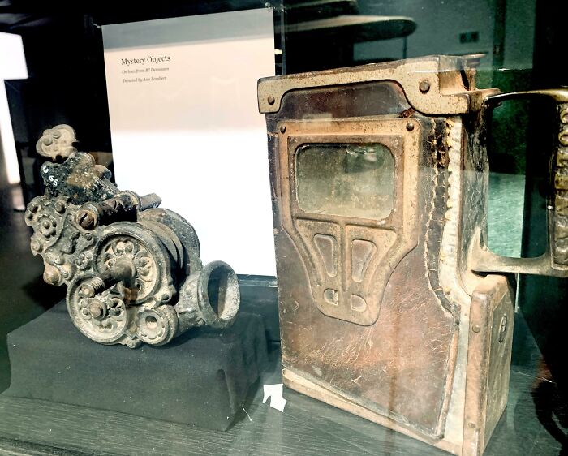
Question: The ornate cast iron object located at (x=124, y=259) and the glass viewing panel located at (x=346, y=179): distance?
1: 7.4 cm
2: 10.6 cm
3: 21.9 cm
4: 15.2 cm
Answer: 3

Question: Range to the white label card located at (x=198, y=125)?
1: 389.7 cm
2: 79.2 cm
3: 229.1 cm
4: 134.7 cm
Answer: 2

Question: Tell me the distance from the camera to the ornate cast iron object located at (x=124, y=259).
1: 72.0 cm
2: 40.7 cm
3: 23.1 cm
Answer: 1

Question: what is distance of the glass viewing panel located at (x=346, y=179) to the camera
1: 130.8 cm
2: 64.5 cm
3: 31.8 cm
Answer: 2

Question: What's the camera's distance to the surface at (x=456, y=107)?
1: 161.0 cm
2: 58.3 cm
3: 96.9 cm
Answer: 2

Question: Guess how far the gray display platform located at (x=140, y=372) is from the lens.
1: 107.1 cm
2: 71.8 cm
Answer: 2

